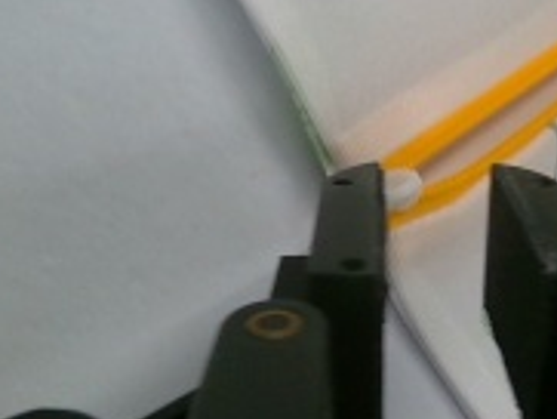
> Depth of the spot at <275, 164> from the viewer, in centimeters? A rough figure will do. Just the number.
13
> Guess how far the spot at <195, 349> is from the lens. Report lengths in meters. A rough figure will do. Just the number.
0.12
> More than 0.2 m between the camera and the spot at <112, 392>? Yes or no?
No.
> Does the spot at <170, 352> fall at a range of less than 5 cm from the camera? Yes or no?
No.
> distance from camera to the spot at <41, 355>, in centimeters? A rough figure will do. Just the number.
12
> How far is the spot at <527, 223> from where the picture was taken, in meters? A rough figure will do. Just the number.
0.08
